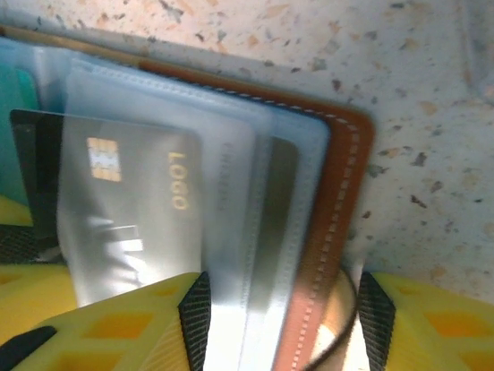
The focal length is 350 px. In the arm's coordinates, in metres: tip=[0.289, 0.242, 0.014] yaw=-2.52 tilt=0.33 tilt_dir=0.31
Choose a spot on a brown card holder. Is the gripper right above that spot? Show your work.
Brown card holder: at (352, 126)
Spot straight below the gripper: (285, 289)
Error right in the image ≈ 0.013 m
Error up in the image ≈ 0.045 m
Image right, in the arm's axes = (cos(yaw), sin(yaw)) = (cos(-2.52), sin(-2.52)) = (-0.813, -0.582)
Image up, in the arm's axes = (-sin(yaw), cos(yaw)) = (0.582, -0.813)
Move = error right * image right + error up * image up = 0.013 * (-0.813, -0.582) + 0.045 * (0.582, -0.813) = (0.016, -0.044) m
Goal = tip + move = (0.289, 0.242) + (0.016, -0.044) = (0.305, 0.198) m
Length of the move = sqrt(0.016^2 + (-0.044)^2) = 0.047 m
Lined up (within 0.02 m)? 0.047 >= 0.02, so no
